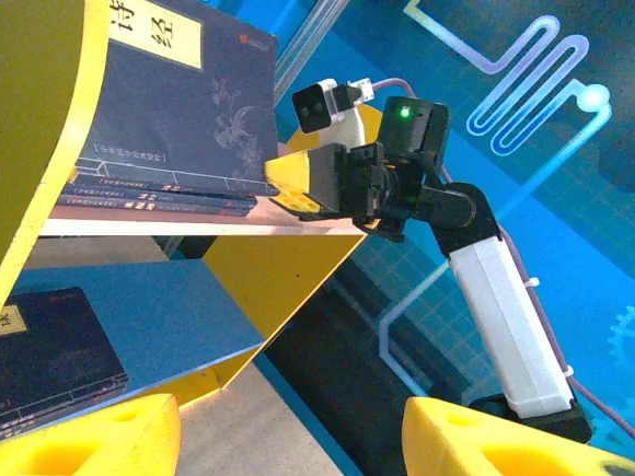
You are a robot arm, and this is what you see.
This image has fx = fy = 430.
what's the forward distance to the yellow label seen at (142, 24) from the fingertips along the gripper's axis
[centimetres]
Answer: About 23.8 cm along the axis.
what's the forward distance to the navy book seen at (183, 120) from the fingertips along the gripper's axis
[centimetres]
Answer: About 23.4 cm along the axis.
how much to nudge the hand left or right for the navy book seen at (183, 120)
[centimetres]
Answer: Roughly 7.5 cm left for the navy book seen at (183, 120).
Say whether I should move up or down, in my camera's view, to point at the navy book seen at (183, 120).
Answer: The answer is up.
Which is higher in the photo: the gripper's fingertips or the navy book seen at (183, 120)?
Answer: The navy book seen at (183, 120) is higher in the photo.
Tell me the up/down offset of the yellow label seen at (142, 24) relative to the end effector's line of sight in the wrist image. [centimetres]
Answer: Around 8.5 cm up, I think.
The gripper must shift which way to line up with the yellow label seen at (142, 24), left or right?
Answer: Going by the photo, left.
